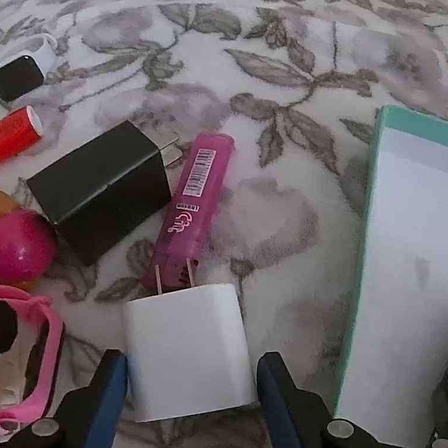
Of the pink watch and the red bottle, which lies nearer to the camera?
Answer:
The pink watch
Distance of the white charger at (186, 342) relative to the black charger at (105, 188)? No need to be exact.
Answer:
6 cm
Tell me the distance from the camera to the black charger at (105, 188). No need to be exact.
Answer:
13 cm
